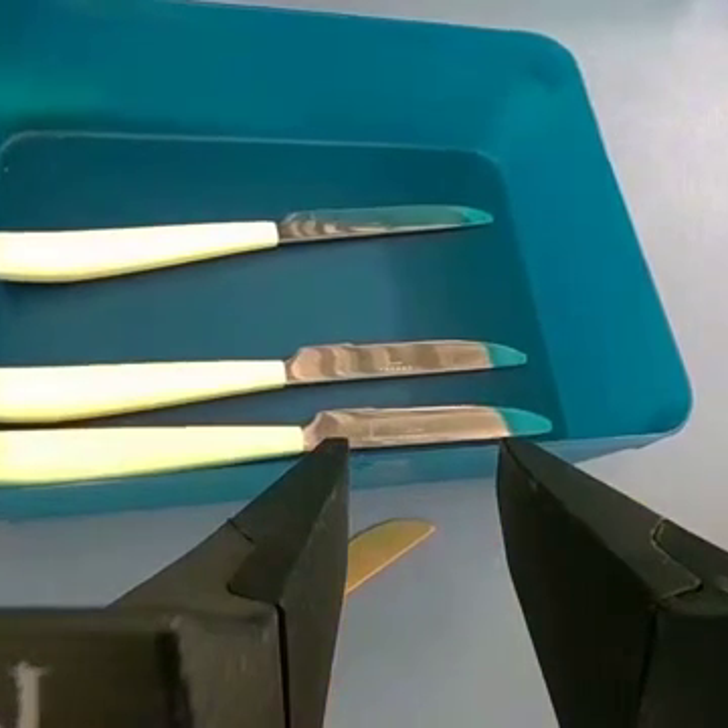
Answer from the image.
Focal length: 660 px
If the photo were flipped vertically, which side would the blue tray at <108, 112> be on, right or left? left
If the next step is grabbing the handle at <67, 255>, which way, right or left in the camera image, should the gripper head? left
